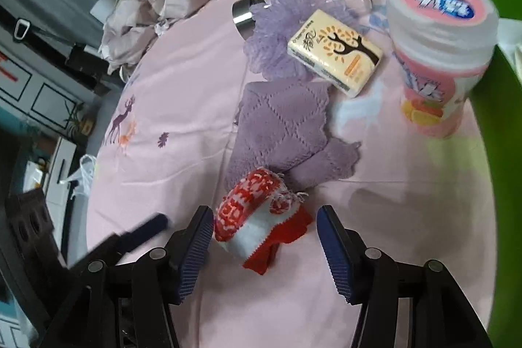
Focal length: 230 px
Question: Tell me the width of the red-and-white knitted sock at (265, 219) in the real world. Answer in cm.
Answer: Around 5.3 cm

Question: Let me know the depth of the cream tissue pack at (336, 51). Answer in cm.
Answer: Around 16.4 cm

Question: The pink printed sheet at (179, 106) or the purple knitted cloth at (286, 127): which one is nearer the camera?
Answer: The purple knitted cloth

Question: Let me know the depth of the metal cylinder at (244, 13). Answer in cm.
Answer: Around 23.1 cm

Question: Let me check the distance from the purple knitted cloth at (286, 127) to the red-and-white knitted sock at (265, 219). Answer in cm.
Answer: Around 6.7 cm

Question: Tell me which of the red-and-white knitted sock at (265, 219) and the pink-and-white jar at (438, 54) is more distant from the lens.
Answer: The red-and-white knitted sock

